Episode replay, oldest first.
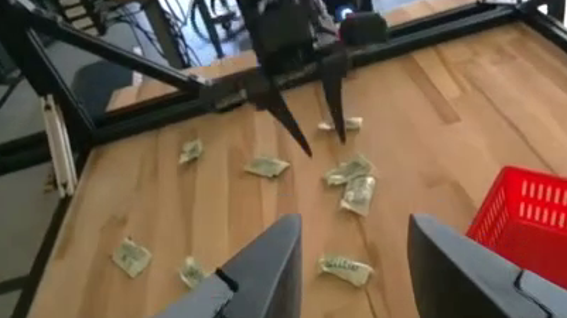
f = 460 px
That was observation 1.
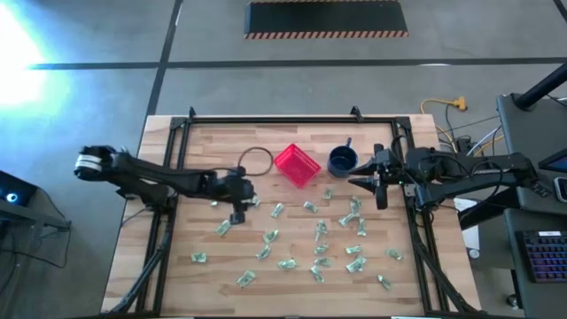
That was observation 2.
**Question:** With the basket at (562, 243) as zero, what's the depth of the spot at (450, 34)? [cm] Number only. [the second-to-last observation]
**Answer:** 32.6

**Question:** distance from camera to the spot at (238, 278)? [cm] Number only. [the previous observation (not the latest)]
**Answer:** 7.4

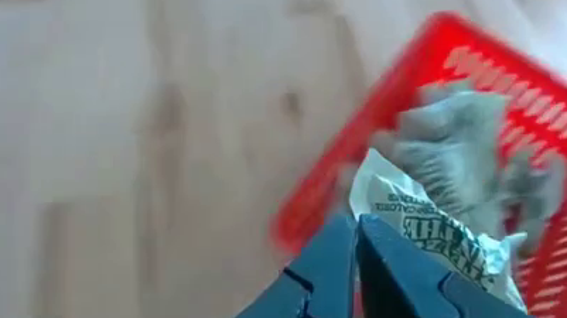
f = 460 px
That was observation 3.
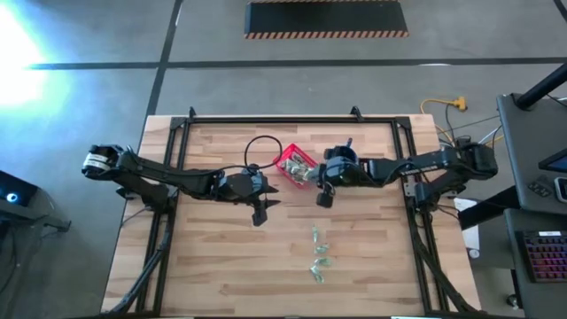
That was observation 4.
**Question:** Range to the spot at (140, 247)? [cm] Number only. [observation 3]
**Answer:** 21.6

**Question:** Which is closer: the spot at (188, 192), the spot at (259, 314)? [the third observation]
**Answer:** spot at (259, 314)

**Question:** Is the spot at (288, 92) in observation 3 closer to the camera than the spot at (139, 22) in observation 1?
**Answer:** yes

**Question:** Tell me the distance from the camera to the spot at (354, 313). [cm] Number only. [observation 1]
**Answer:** 40.5

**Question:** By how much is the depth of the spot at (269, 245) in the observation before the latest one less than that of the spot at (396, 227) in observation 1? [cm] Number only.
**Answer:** 24.4

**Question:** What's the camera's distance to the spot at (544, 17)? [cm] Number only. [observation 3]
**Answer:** 32.1

